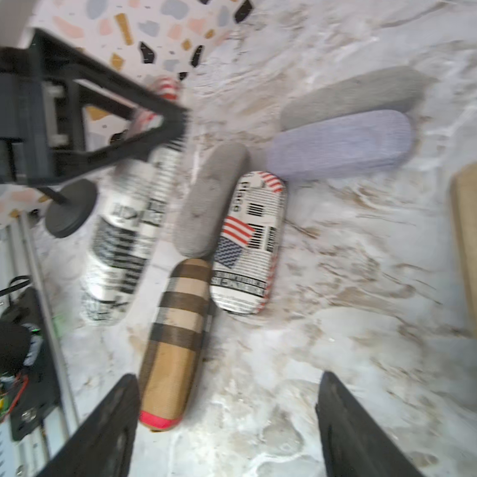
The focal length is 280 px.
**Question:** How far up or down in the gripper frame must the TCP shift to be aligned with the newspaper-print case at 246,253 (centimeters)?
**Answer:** Down by 7.2 centimetres

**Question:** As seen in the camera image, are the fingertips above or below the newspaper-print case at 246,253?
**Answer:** Below

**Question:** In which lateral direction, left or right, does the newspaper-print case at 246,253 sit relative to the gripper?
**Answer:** Right

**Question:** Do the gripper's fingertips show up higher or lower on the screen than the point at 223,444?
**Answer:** Higher

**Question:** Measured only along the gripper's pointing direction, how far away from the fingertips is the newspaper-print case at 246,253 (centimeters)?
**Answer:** 19.8 centimetres

